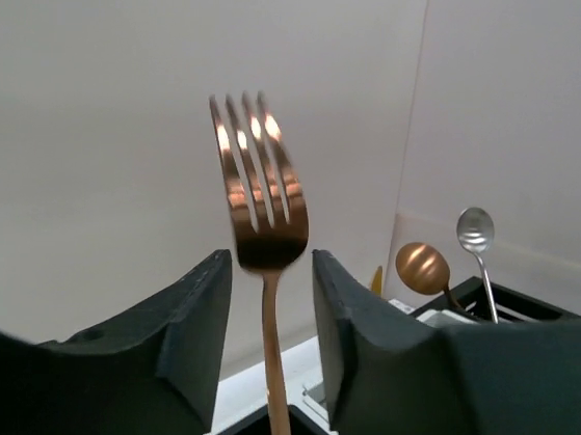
<question>For this frame, decide whether the end effector is aligned with the fork to within 5 cm.</question>
<answer>yes</answer>
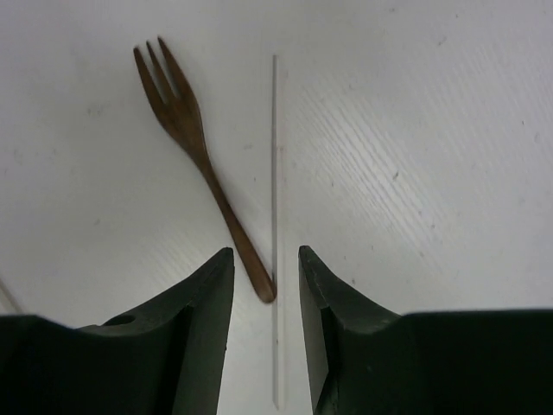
<question>For this frame, decide whether the end effector is aligned with the copper fork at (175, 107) to within 2 cm.</question>
<answer>no</answer>
